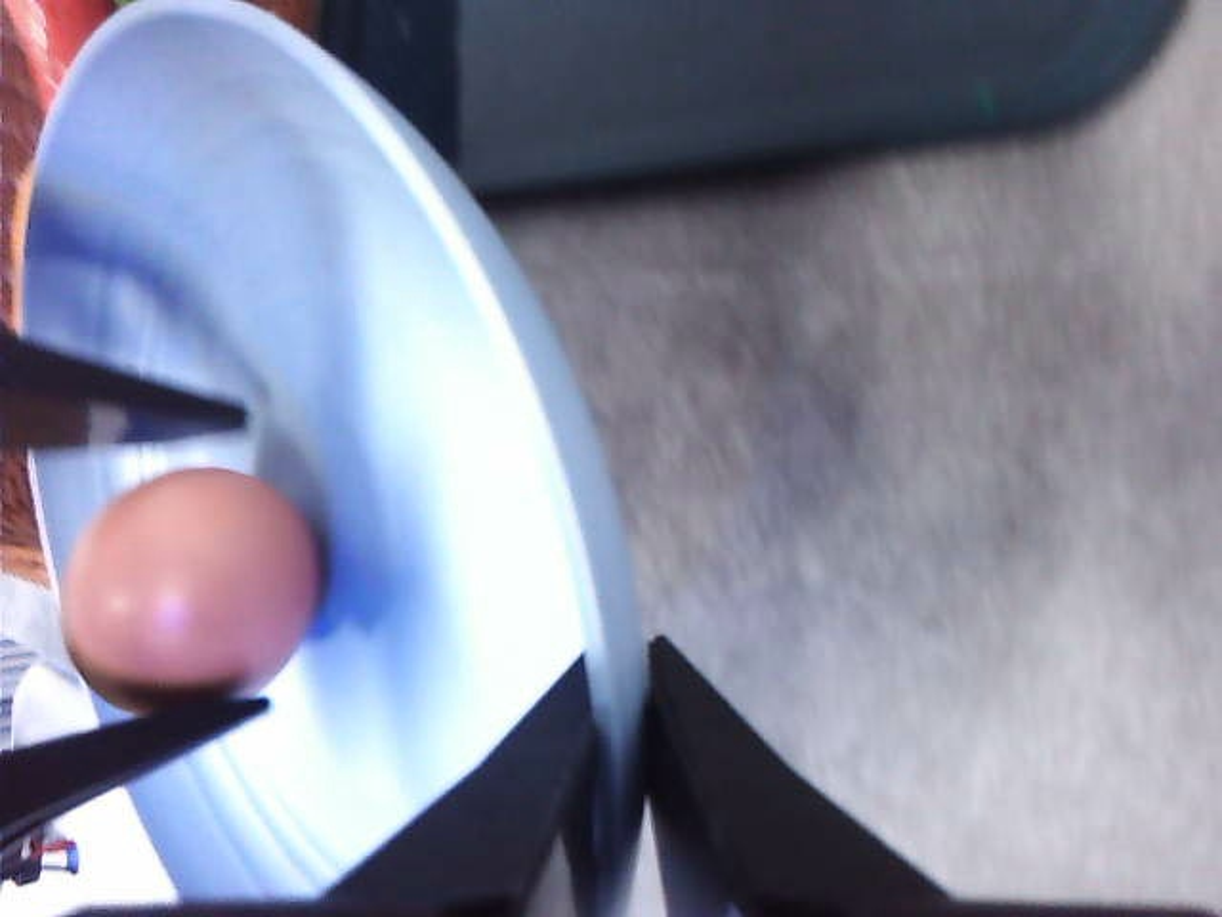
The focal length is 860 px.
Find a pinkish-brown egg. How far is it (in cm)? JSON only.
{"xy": [193, 577], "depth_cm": 16.0}
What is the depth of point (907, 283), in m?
0.18
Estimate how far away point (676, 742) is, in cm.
9.1
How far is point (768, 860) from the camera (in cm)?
7.0
